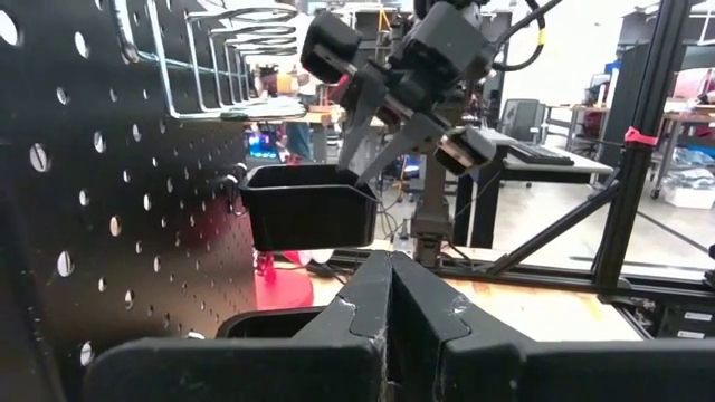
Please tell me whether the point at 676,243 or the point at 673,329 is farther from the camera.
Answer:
Out of the point at 676,243 and the point at 673,329, the one further from the camera is the point at 676,243.
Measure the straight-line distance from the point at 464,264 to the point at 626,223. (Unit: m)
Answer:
In the real scene, the point at 464,264 and the point at 626,223 are separated by 0.329 m, point to point.
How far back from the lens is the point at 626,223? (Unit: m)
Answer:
The point at 626,223 sits 0.702 m from the camera.
